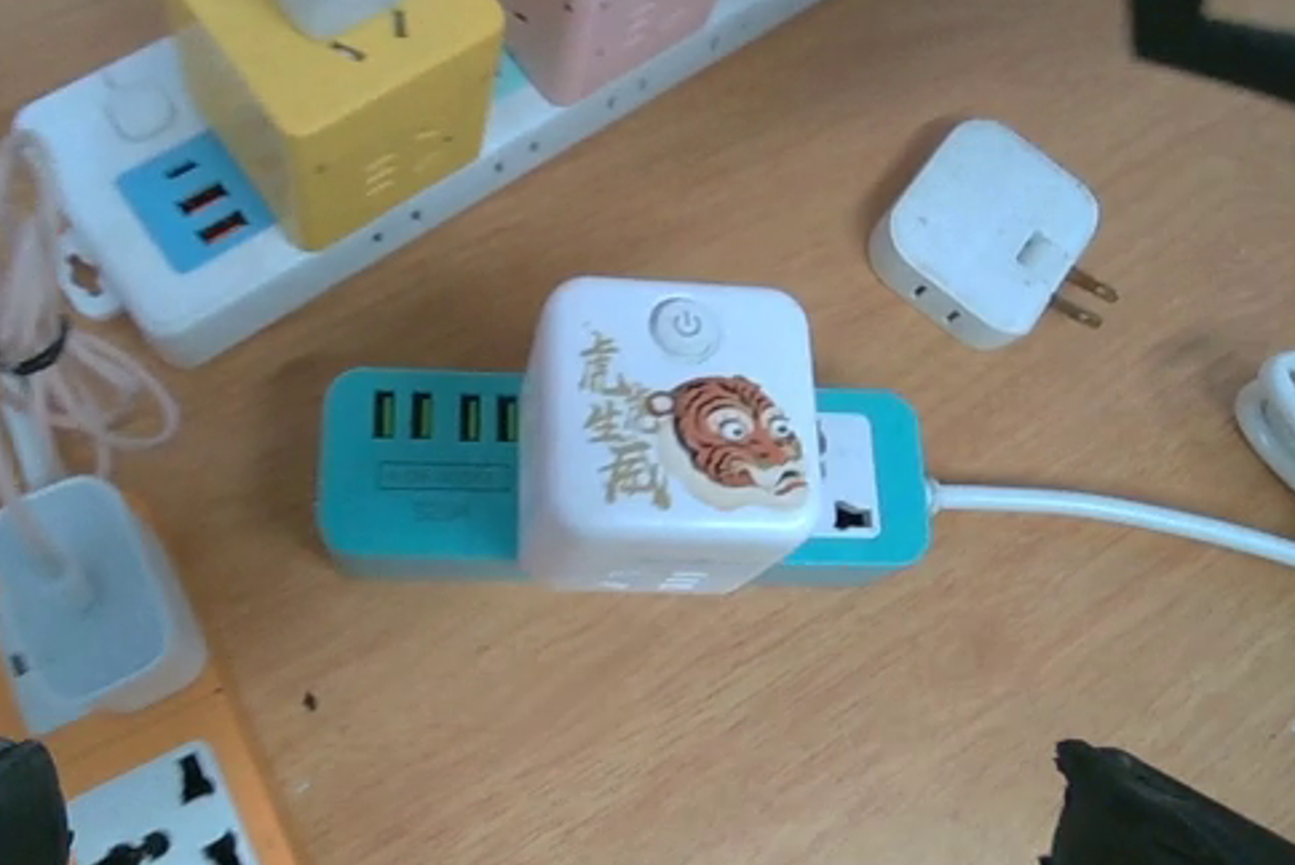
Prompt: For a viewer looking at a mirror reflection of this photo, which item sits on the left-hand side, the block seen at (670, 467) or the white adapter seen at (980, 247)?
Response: the white adapter

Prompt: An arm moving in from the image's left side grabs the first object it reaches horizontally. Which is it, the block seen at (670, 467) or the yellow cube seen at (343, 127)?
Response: the yellow cube

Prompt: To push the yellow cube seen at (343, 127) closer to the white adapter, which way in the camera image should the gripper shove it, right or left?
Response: right

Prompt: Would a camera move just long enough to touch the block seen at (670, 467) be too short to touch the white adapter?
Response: yes

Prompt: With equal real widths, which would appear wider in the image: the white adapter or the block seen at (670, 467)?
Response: the block

